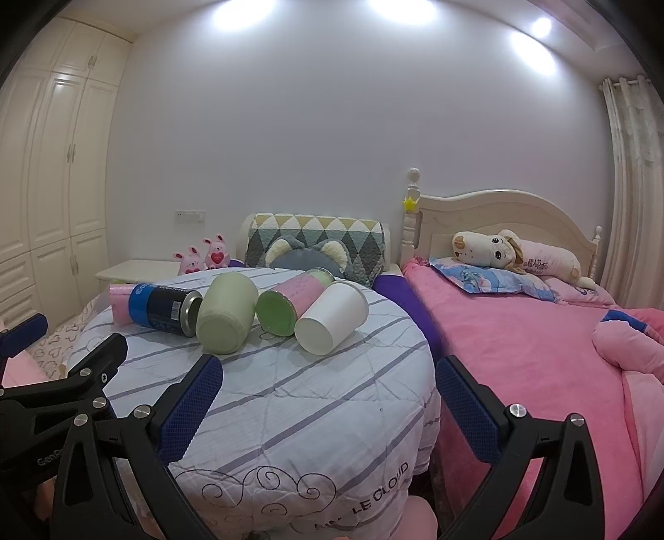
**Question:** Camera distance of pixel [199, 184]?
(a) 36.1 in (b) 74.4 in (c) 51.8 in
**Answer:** c

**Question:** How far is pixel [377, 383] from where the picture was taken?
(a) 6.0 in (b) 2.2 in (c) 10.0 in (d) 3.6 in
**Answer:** c

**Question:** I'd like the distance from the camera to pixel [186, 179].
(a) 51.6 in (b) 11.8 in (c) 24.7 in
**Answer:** a

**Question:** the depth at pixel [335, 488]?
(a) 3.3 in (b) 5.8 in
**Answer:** b

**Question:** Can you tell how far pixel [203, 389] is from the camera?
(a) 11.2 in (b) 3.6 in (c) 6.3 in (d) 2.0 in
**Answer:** b

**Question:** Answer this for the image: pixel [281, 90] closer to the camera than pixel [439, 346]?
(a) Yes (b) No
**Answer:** b

